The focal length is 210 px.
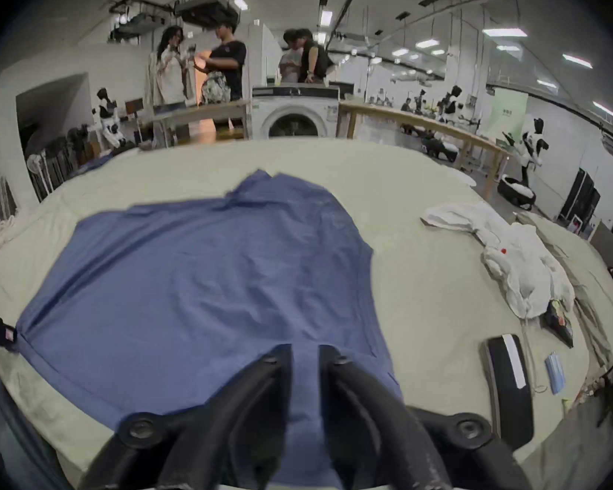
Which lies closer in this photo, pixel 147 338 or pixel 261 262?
pixel 147 338

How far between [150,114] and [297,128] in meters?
1.426

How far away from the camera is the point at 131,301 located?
222mm

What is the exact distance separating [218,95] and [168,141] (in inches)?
26.85

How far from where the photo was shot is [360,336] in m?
0.205

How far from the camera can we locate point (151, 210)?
14.56 inches

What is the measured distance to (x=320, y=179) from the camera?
0.510 m

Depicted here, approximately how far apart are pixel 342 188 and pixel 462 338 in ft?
1.274

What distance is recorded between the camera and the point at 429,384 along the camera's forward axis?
16.5 cm

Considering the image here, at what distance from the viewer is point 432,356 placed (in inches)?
7.44

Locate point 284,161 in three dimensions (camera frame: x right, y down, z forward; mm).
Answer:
(-67, -255, 612)

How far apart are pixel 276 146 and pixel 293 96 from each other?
70.4 centimetres

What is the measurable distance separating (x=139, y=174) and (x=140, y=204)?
329mm

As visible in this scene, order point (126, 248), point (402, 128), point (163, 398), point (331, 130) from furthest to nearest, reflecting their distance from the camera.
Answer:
point (402, 128), point (331, 130), point (126, 248), point (163, 398)

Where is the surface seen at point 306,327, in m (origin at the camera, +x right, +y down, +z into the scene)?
(0.000, 0.085, 0.208)

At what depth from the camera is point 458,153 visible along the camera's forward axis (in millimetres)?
3273

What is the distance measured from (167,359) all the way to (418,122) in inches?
69.72

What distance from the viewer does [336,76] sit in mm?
5727

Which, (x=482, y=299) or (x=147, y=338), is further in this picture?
(x=482, y=299)

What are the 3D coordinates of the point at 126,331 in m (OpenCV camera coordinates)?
(-0.227, 0.106, 0.185)

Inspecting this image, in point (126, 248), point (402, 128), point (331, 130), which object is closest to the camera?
point (126, 248)

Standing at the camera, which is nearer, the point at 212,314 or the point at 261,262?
the point at 212,314

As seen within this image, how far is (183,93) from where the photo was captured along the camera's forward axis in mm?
1528
